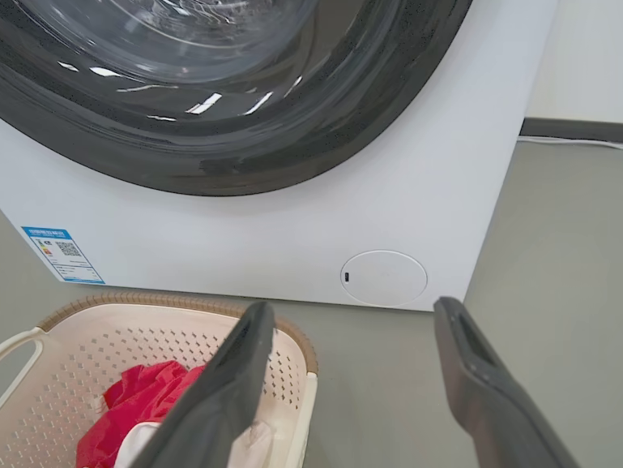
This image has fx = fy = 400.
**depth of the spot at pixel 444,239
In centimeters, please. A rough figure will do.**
approx. 47 centimeters

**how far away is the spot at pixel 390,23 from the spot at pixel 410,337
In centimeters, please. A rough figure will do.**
approx. 41 centimeters

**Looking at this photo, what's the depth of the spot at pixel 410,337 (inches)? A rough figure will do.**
approx. 22 inches

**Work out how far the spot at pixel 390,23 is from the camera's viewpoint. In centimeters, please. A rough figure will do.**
approx. 31 centimeters

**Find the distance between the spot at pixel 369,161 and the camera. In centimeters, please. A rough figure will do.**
approx. 41 centimeters

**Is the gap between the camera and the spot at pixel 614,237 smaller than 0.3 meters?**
nope

